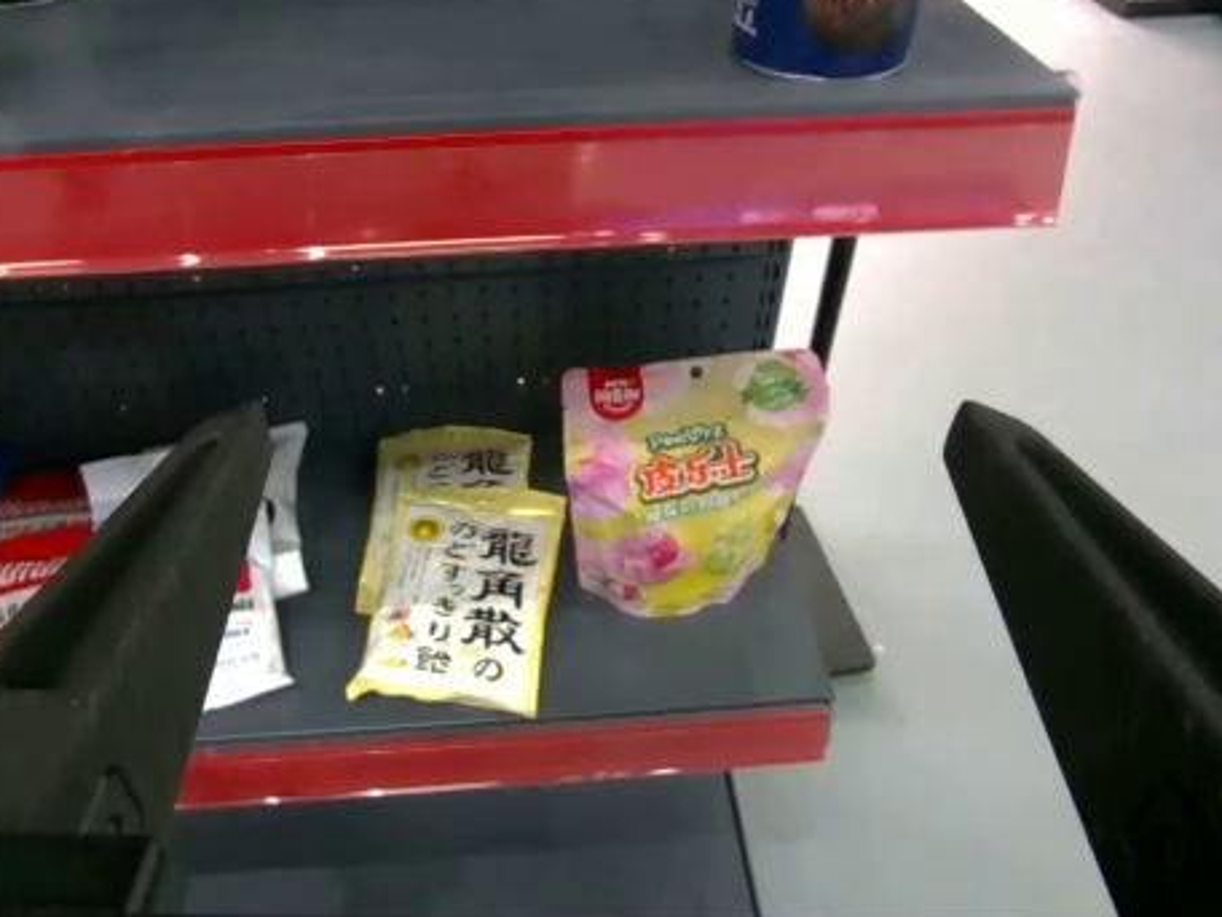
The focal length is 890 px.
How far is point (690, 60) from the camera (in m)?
0.33
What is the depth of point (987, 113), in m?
0.30
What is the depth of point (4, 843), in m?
0.07
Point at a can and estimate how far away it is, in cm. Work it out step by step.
Pixel: (821, 30)
Edges: (735, 29), (912, 29)
Apparent size = 912 - 735 = 177 px
Physical size ≈ 6.1 cm
Distance from the camera = focal length * physical size / apparent size = 890 * 6.1 / 177 = 30.7 cm
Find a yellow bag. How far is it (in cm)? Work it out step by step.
Pixel: (459, 623)
Edges: (387, 586), (546, 610)
Apparent size = sqrt((546 - 387)^2 + (610 - 586)^2) = 161 px
Physical size ≈ 11.8 cm
Distance from the camera = focal length * physical size / apparent size = 890 * 11.8 / 161 = 65.2 cm
